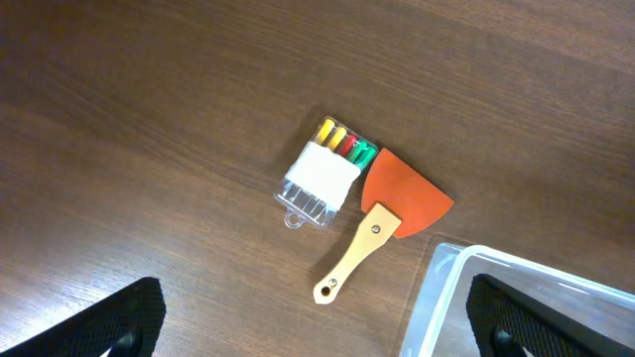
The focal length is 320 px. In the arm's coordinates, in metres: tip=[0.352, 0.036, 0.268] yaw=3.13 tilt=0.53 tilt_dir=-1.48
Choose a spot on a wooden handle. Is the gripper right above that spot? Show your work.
Wooden handle: pixel (380, 223)
Where the gripper would land: (332, 225)
Gap right in the picture ≈ 0.053 m
Gap up in the picture ≈ 0.005 m
Picture right, in the arm's axes = (cos(yaw), sin(yaw)) = (cos(3.13), sin(3.13)) = (-1.000, 0.012)
Picture up, in the arm's axes = (-sin(yaw), cos(yaw)) = (-0.012, -1.000)
Move = gap right * picture right + gap up * picture up = 0.053 * (-1.000, 0.012) + 0.005 * (-0.012, -1.000) = (-0.053, -0.004) m
Goal = tip + move = (0.352, 0.036) + (-0.053, -0.004) = (0.299, 0.032) m
Distance to move = sqrt((-0.053)^2 + (-0.004)^2) = 0.053 m
Lined up (within 0.02 m)? 0.053 >= 0.02, so no
